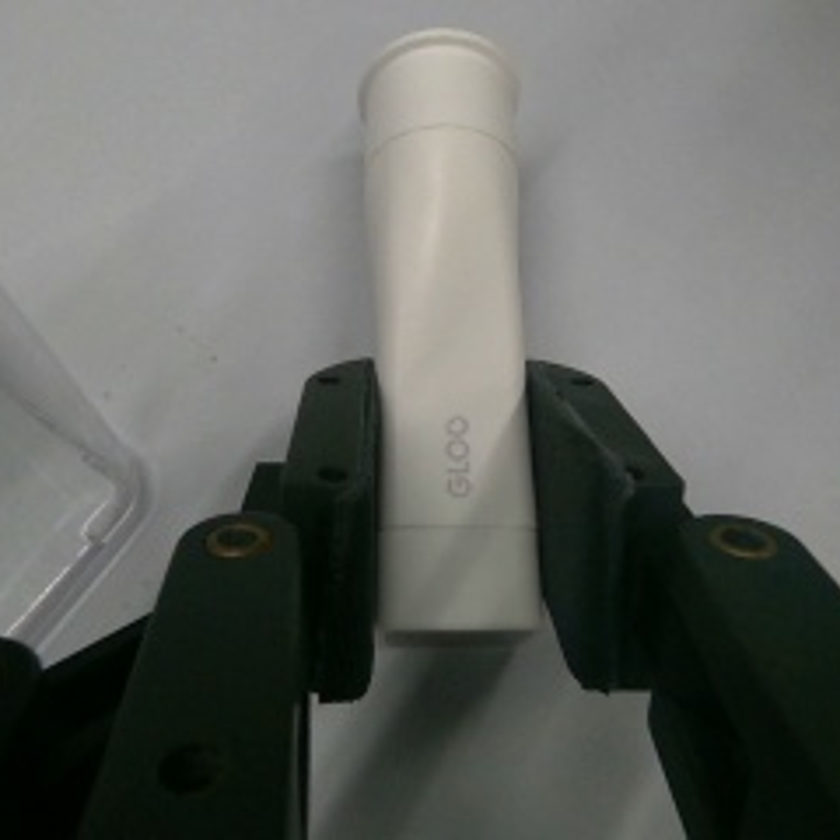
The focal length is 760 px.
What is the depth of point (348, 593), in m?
0.07
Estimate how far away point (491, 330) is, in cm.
9.1
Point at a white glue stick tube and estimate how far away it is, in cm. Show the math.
Location: (453, 351)
Opposite edges: (378, 334), (524, 328)
Apparent span = sqrt((524 - 378)**2 + (334 - 328)**2) = 146 px
Real span ~ 1.8 cm
Distance from the camera = focal length * real span / apparent span = 760 * 1.8 / 146 = 9.4 cm
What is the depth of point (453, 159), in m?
0.10
